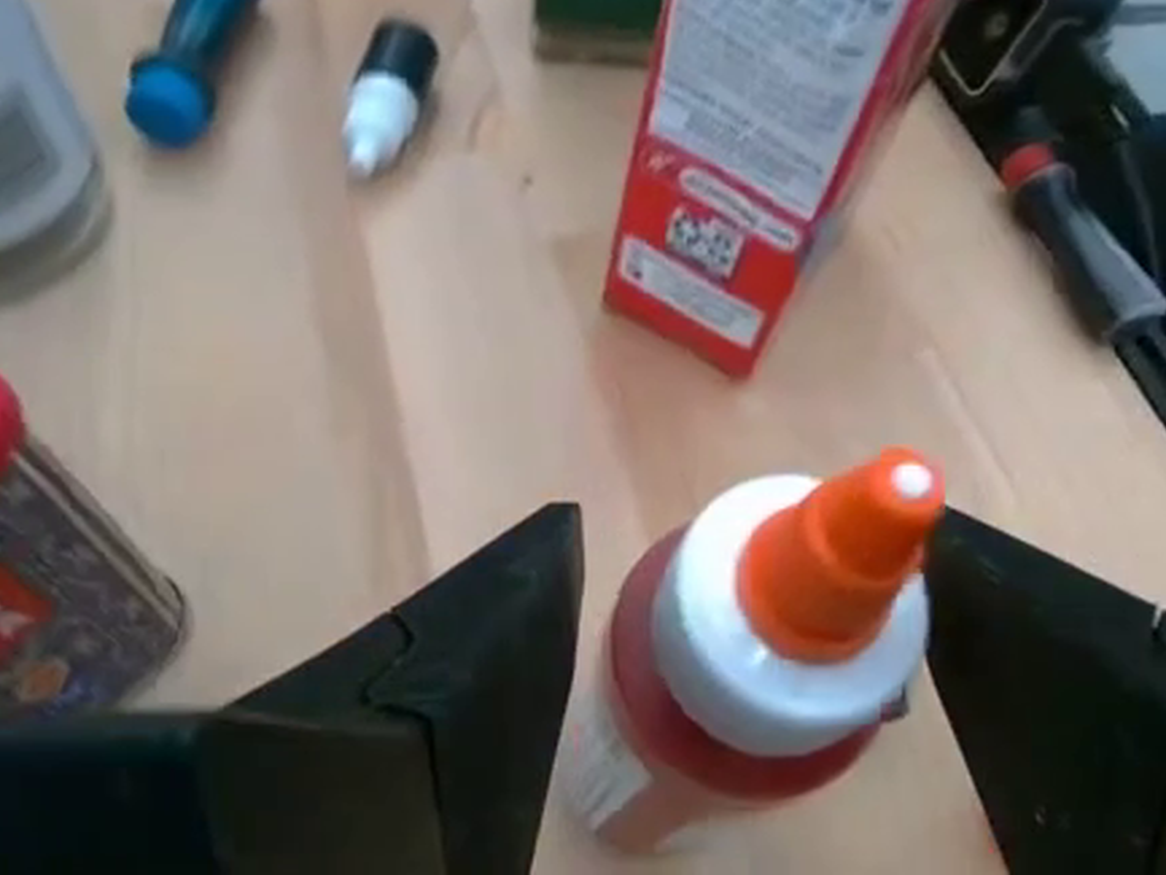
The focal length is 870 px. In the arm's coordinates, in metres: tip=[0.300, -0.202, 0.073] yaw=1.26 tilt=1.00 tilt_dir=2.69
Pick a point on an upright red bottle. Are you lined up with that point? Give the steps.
Upright red bottle: pixel (741, 634)
Spot straight below the gripper: (752, 550)
Error right in the image: about -0.006 m
Error up in the image: about -0.017 m
Image right, in the arm's axes = (cos(yaw), sin(yaw)) = (cos(1.26), sin(1.26)) = (0.306, 0.952)
Image up, in the arm's axes = (-sin(yaw), cos(yaw)) = (-0.952, 0.306)
Move = error right * image right + error up * image up = -0.006 * (0.306, 0.952) + (-0.017) * (-0.952, 0.306) = (0.014, -0.011) m
Target = tip + move = (0.300, -0.202) + (0.014, -0.011) = (0.314, -0.213) m
Distance to move = sqrt(0.014^2 + (-0.011)^2) = 0.018 m
Lined up (within 0.02 m)? 0.018 < 0.02, so yes
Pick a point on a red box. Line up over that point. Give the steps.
Red box: pixel (787, 103)
Spot straight below the gripper: (752, 550)
Error right in the image: about 0.008 m
Error up in the image: about 0.080 m
Image right, in the arm's axes = (cos(yaw), sin(yaw)) = (cos(1.26), sin(1.26)) = (0.306, 0.952)
Image up, in the arm's axes = (-sin(yaw), cos(yaw)) = (-0.952, 0.306)
Move = error right * image right + error up * image up = 0.008 * (0.306, 0.952) + 0.080 * (-0.952, 0.306) = (-0.074, 0.032) m
Target = tip + move = (0.300, -0.202) + (-0.074, 0.032) = (0.226, -0.170) m
Distance to move = sqrt((-0.074)^2 + 0.032^2) = 0.081 m
Lined up already (within 0.02 m)? 0.081 >= 0.02, so no
